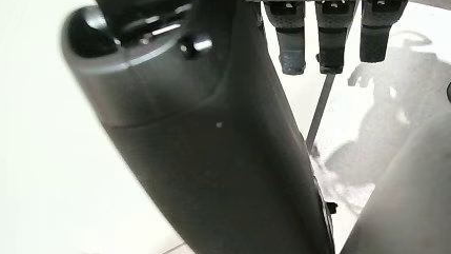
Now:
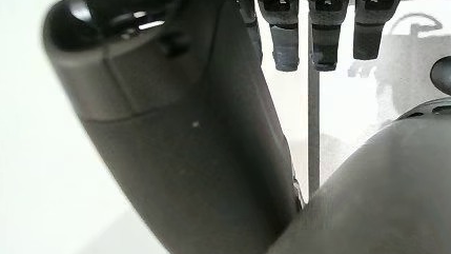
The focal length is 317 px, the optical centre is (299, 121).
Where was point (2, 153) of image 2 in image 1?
hidden
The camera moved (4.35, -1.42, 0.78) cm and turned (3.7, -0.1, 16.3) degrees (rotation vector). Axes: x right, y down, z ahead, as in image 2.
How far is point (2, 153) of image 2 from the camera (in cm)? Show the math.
Same point in image 1: hidden, so can't triangulate
Depth by eye ≈ 20.8 cm
